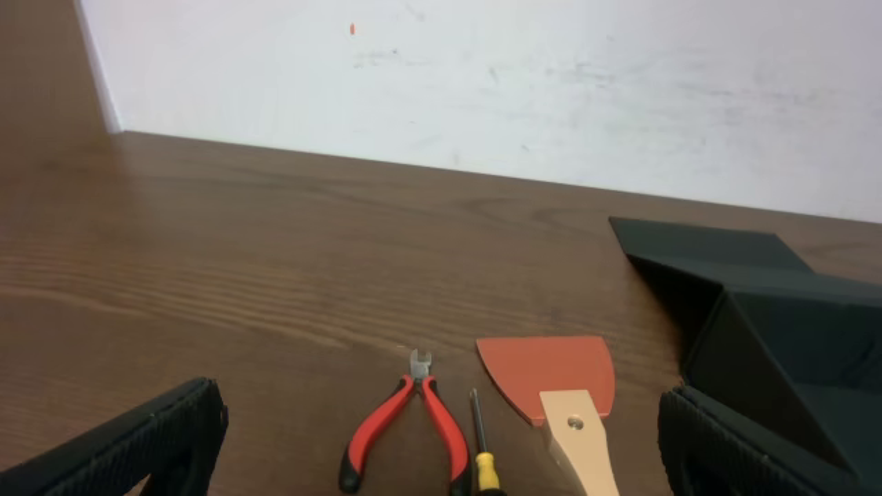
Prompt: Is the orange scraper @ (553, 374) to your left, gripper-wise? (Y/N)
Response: N.

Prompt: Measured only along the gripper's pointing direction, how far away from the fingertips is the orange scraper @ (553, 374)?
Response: 168mm.

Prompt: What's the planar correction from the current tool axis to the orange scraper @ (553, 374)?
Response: 75mm to the right; 141mm down.

